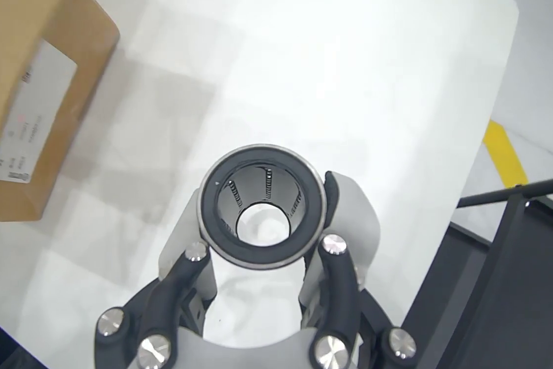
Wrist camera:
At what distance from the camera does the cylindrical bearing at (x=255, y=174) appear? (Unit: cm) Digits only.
10.6

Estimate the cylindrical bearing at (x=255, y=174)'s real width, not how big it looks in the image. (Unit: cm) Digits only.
5.0

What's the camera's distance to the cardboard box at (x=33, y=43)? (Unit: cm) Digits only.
9.0

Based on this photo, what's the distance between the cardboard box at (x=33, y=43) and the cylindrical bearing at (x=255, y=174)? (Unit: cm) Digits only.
11.0

